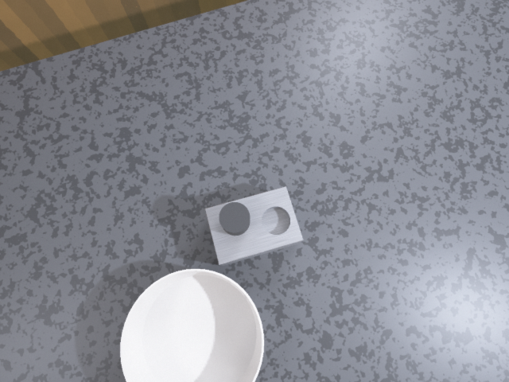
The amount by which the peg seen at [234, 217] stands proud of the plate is 0.022 m.
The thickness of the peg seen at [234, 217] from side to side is 0.026 m.
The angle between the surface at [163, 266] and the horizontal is 0°.
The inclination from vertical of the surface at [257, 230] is 90°.
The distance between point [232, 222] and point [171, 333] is 0.126 m.
